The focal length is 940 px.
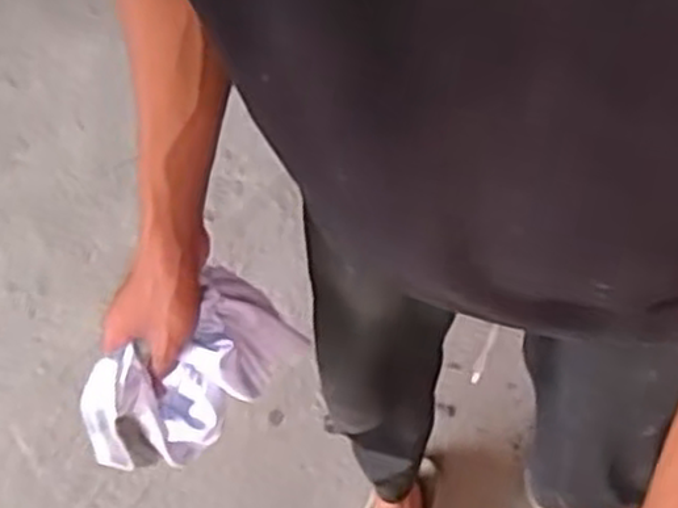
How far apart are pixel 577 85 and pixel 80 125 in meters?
1.633

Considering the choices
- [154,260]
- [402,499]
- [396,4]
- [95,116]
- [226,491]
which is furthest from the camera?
[95,116]

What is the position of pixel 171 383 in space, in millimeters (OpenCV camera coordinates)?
(-124, 97, 695)

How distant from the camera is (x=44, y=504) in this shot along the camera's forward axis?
1.391 meters

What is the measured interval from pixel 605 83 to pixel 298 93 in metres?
0.134

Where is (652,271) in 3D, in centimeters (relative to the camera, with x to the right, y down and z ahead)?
(14.9, 0.8, 44.4)

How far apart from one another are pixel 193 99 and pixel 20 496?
1.034m

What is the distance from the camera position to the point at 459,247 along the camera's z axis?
1.645ft

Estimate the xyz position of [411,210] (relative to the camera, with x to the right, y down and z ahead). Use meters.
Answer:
(0.037, -0.022, 0.477)

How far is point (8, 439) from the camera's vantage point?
4.739ft

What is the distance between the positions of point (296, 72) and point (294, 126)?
0.048 metres

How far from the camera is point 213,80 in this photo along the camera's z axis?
54.6 cm

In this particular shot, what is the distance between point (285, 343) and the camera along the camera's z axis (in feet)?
2.596

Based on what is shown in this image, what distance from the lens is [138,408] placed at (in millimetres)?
692

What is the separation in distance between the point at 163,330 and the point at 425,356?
0.376 metres

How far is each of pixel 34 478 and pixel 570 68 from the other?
4.172 ft

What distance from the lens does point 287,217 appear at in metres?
1.723

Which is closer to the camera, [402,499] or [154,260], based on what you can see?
[154,260]

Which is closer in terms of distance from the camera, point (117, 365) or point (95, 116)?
point (117, 365)

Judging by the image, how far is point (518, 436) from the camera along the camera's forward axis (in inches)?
56.58

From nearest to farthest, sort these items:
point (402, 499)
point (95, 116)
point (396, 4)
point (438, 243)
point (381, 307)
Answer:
point (396, 4)
point (438, 243)
point (381, 307)
point (402, 499)
point (95, 116)

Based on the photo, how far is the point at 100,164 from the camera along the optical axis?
69.05 inches

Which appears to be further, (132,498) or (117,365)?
(132,498)
